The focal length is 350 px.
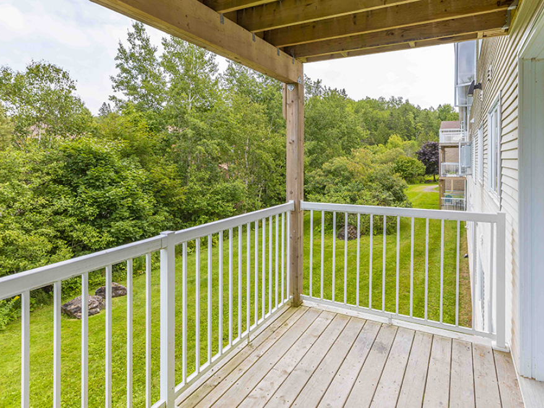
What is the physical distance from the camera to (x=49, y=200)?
8703 mm

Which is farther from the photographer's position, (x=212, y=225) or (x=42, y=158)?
(x=42, y=158)

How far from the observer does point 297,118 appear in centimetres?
337

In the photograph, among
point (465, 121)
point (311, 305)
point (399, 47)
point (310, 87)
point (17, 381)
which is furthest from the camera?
point (310, 87)

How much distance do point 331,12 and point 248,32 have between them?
0.66m

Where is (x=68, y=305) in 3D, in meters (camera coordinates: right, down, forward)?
(-3.66, 1.82, 6.33)

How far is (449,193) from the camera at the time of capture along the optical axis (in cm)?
1596

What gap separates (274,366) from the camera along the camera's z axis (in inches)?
97.7

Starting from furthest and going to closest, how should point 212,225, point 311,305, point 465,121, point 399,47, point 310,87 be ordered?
point 310,87, point 465,121, point 311,305, point 399,47, point 212,225

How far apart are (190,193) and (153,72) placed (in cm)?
410

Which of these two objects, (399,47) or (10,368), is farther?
(10,368)

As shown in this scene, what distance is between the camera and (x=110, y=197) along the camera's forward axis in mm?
9395

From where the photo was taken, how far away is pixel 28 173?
839 cm

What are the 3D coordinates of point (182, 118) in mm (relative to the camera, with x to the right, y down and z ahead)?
(-2934, -2812, 11556)

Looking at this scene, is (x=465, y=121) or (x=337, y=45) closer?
(x=337, y=45)

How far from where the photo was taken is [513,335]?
253 centimetres

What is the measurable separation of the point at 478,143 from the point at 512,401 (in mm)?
6073

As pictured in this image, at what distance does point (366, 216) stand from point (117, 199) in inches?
302

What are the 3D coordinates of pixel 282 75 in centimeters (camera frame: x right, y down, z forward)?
(10, -115, 316)

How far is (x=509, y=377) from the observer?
2317 mm

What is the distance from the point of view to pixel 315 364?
250cm

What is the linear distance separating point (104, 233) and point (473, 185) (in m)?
9.66

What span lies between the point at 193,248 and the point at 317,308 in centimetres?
678
